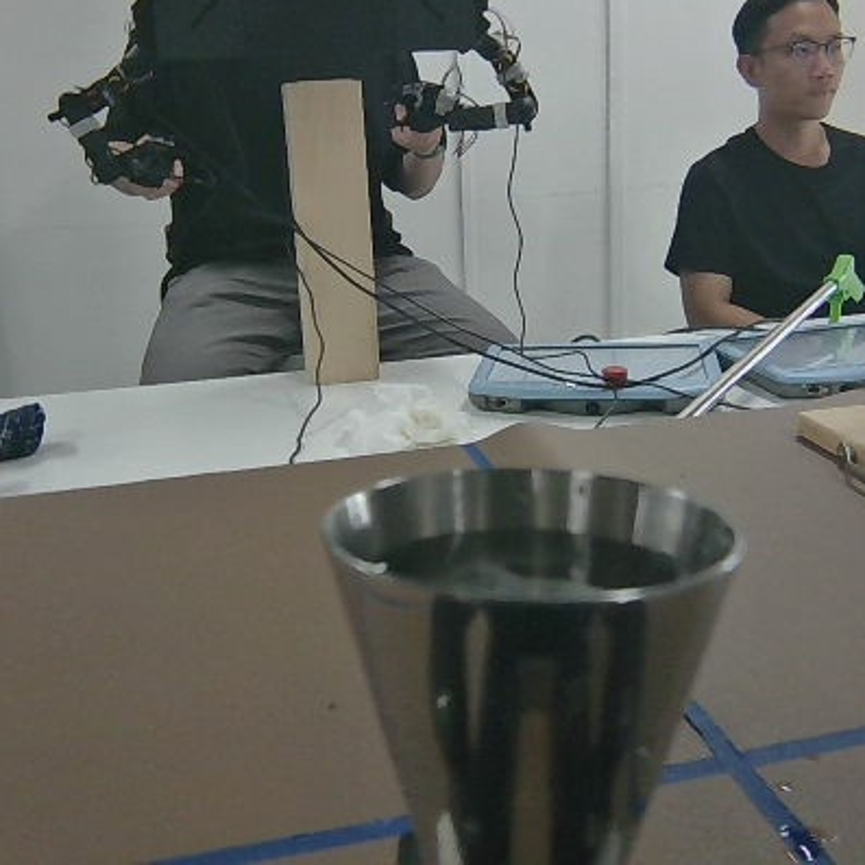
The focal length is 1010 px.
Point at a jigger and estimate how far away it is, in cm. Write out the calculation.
Position in the image: (528, 656)
Edges: (362, 665), (700, 665)
Span in pixels = 700 - 362 = 338 px
Actual span: about 4.8 cm
Depth = focal length * actual span / span in pixels = 1010 * 4.8 / 338 = 14.3 cm
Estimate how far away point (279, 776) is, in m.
0.393
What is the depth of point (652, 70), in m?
2.754
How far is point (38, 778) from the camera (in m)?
0.398
